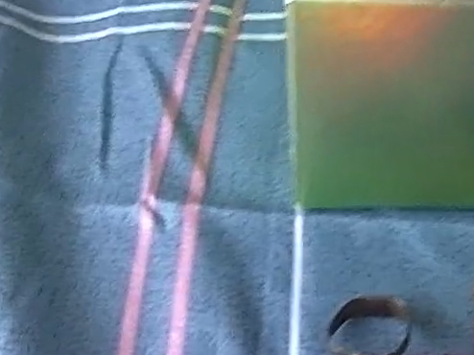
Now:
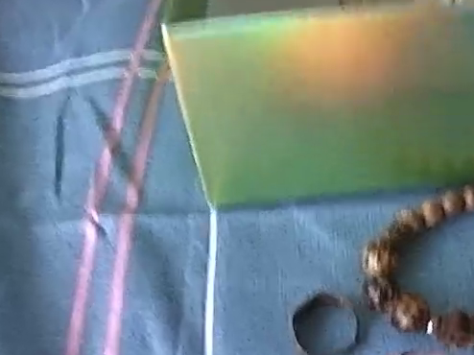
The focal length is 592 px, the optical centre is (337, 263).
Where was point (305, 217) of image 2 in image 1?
[408, 231]
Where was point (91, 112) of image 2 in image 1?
[147, 71]
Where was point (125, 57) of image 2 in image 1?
[187, 10]
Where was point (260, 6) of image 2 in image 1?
out of view
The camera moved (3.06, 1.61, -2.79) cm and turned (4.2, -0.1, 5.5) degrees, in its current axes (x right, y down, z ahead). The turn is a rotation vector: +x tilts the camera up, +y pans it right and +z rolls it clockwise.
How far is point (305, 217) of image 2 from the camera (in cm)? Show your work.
Match in image 1: (408, 231)
Lens distortion: small
With the camera's turn undone = (408, 231) rotated by (-4.2, 0.1, -5.5) degrees = (408, 268)
Parallax in x = 408 - 305 = 103 px
Pixels from centre = 408 - 337 = 71 px
Depth = (focal length * move right - pixels from centre * move ahead) / parallax = (592 * 3.06 - 71 * (-2.79)) / 103 = (1811.52 - (-198.09)) / 103 = 2009.61 / 103 = 19.5 cm
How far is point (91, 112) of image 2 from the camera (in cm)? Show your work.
Match in image 1: (147, 71)
Lens distortion: too large to triangulate
Depth by eye ≈ 23.4 cm
